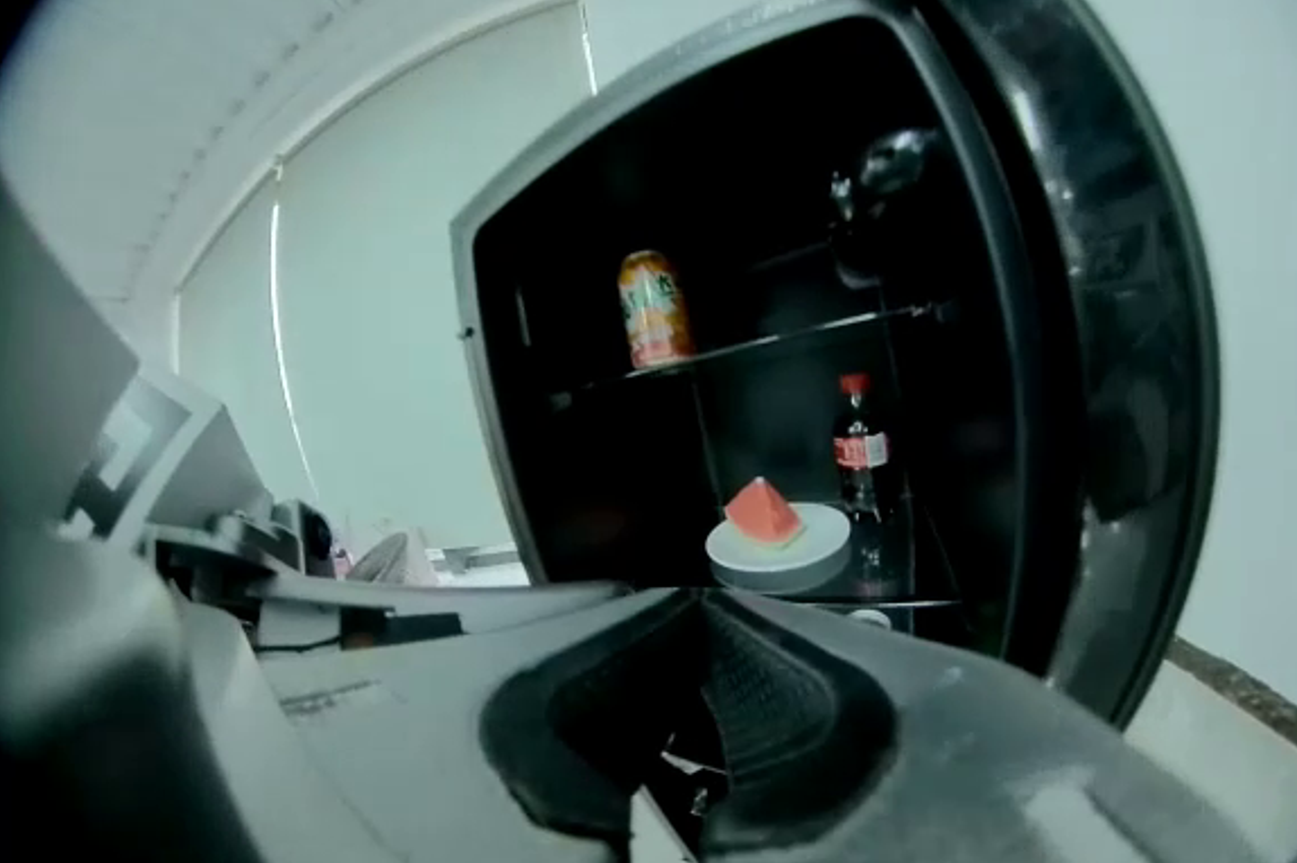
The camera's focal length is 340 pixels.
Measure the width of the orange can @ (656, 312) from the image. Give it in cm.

About 5.4 centimetres.

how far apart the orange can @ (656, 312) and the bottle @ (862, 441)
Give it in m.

About 0.229 metres.

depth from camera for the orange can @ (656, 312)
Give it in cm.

About 29.7 centimetres.

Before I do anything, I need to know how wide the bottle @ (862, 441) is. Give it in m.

About 0.056 metres.

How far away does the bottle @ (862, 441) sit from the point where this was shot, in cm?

About 31.2 centimetres.

